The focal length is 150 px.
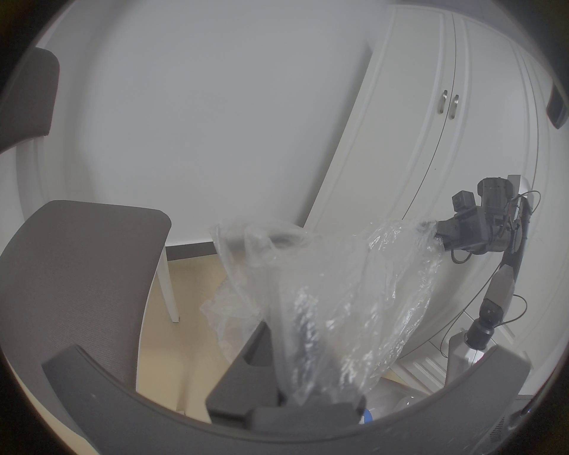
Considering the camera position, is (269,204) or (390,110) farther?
(269,204)

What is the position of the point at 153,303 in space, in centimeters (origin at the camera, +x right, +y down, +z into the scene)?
(-52.0, 29.9, 45.5)

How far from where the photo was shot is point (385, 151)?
499 mm

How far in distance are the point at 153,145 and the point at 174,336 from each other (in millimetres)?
670

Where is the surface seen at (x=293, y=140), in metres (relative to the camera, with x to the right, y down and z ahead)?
(0.049, -0.456, 0.735)

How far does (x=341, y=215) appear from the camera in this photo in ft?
2.210

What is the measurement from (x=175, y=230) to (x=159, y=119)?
0.464 m

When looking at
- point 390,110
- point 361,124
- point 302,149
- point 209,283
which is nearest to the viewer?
point 390,110

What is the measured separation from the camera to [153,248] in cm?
20.0

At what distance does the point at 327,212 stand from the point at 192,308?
2.411 ft

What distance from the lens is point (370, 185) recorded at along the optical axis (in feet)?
1.842

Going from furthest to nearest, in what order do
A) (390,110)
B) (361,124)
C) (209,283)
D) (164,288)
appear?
(209,283) → (361,124) → (390,110) → (164,288)

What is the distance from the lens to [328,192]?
2.346ft

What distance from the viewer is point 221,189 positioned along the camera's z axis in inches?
26.06

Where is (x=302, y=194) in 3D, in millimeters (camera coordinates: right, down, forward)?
(117, -224, 1005)

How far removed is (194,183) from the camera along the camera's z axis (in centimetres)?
57.1

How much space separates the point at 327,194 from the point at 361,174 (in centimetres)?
18.7

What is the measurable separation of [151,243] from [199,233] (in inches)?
21.52

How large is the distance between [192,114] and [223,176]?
284 mm

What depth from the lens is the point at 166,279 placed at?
0.343 metres

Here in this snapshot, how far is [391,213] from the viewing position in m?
0.510

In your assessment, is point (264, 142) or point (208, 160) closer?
point (208, 160)
